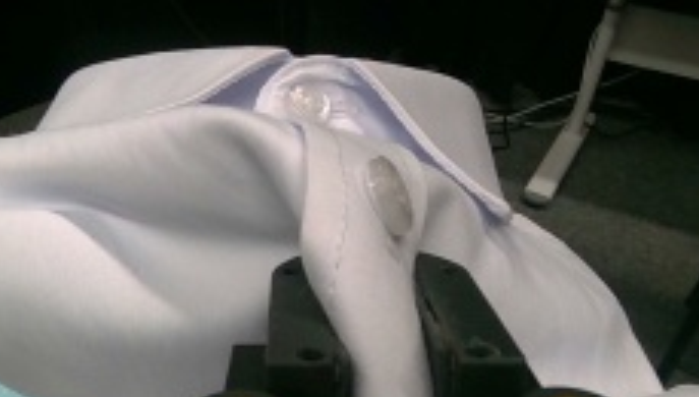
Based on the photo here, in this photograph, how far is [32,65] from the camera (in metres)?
1.67

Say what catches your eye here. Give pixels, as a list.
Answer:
- shirt (270, 261)

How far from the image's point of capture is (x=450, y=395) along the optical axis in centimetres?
7.9

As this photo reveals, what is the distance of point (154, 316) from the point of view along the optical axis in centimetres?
13.0

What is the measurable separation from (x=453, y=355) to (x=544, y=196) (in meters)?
1.69

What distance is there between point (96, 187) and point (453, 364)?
0.09 m

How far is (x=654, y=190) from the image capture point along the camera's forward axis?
5.931 feet

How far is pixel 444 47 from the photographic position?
86.59 inches

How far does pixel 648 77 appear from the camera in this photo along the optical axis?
2041mm

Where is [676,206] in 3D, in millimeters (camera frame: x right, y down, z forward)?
(831, 24, 1754)

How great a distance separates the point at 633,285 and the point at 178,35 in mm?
1186

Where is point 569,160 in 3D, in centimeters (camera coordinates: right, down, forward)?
(58.4, -9.8, 183.2)

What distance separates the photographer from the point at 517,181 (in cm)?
179.7

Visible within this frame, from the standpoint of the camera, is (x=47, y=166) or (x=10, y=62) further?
(x=10, y=62)

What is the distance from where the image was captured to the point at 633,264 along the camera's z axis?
1.56 m

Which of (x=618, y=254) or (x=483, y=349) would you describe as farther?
(x=618, y=254)

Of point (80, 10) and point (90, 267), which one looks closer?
point (90, 267)
